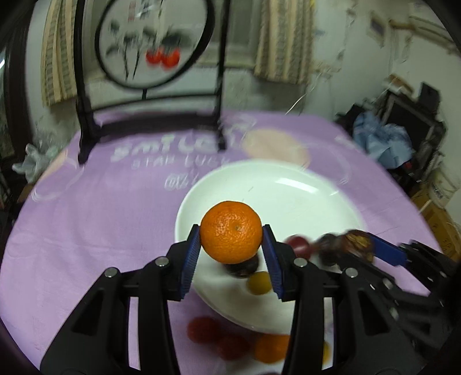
Operator: In the real world, how wide is the orange mandarin near column 231, row 232, in cm?
Robot: 4.0 cm
Operator: Please determine how far apart the orange mandarin near column 231, row 232 and the white plate near column 277, row 196 are. In cm, please.
Robot: 18.1 cm
Operator: How far does the camera sit from the orange mandarin near column 231, row 232, in cm?
Robot: 10.4 cm
